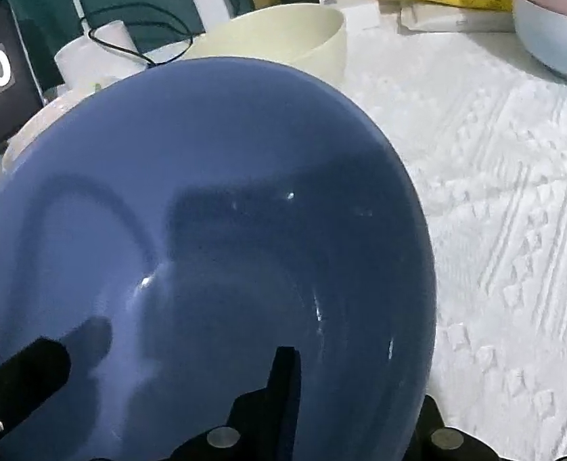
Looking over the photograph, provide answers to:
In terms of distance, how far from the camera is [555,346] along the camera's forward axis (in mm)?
147

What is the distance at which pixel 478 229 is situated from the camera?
198 millimetres

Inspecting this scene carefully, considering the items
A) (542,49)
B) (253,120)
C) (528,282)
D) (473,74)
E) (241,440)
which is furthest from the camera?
(473,74)

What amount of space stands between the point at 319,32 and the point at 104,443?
0.964 ft

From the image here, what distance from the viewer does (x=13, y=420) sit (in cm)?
9.8

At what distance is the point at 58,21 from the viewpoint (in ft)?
1.406

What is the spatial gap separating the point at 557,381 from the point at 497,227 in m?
0.086

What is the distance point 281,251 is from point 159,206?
0.056 metres

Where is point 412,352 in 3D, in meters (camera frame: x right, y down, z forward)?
(0.024, 0.023, 0.072)

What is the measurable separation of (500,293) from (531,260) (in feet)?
0.085

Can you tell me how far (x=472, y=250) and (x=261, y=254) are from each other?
0.105 metres

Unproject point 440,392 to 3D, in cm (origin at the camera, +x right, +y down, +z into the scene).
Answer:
(6.3, 6.6, 15.4)

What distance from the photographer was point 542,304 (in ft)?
0.530

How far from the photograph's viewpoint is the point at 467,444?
66 mm

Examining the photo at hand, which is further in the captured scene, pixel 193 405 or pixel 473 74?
pixel 473 74

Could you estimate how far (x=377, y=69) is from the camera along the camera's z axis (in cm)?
32.5

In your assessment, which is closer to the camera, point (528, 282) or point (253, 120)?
point (253, 120)

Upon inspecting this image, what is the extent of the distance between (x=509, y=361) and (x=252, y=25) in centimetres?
29.6

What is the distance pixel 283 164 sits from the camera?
142 mm

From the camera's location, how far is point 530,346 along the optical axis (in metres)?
0.152

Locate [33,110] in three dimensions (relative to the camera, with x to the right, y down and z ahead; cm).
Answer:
(-30.0, -14.2, 41.7)

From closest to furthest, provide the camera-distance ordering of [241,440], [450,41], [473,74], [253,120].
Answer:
1. [241,440]
2. [253,120]
3. [473,74]
4. [450,41]
